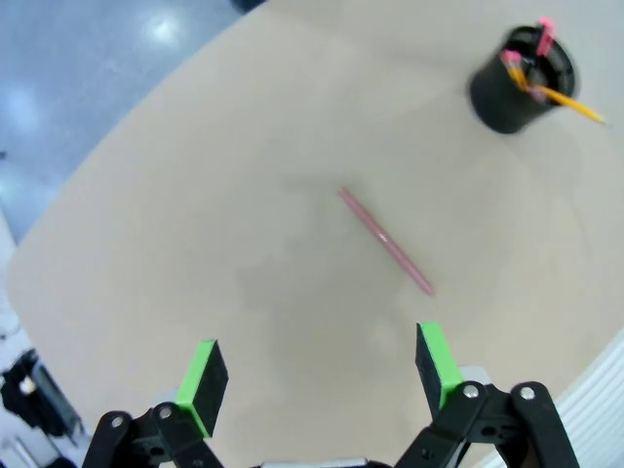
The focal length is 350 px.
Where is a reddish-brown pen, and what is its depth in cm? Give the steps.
Position in the image: (387, 241)
Endpoints: (341, 189), (433, 294)
Size in the image = √((433 − 341)² + (294 − 189)²) = 140 px
Real size ≈ 14.4 cm
Depth = focal length × real size ÷ size in the image = 350 × 14.4 ÷ 140 = 36.0 cm
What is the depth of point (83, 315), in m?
0.378
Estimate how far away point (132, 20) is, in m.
1.327
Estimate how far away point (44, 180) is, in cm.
138.6
